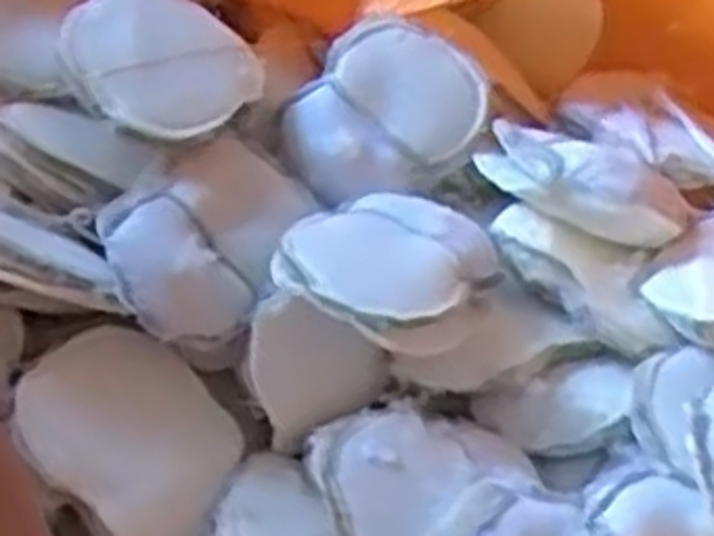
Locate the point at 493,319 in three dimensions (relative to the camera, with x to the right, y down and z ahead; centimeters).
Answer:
(9.7, 3.6, 93.6)

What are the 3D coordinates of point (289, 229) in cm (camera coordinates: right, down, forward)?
(-5.1, -2.9, 96.6)

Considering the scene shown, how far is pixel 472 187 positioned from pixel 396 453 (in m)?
0.261

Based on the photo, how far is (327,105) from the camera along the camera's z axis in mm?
1032

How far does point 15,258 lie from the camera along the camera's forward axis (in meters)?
0.892

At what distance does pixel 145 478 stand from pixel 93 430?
61mm

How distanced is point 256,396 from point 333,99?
250mm

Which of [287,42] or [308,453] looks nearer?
[308,453]

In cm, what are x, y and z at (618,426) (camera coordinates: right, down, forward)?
(18.9, 11.4, 95.9)

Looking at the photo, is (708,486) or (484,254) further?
(484,254)

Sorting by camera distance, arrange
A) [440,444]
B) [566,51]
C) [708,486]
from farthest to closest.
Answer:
[566,51] → [440,444] → [708,486]

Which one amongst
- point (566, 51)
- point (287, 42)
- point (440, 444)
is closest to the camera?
point (440, 444)

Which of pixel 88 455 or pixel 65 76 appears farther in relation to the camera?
pixel 65 76

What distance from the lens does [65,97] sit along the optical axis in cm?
98.2

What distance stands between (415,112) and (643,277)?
23.0 centimetres

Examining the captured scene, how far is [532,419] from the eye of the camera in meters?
0.971

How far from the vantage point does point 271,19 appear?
45.75 inches

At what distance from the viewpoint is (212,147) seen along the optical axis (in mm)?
1002

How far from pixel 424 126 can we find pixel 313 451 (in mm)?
307

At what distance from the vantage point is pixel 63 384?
92.5 centimetres

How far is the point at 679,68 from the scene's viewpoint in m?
1.134

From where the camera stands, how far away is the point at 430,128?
1.068m

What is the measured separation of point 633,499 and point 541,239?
233mm
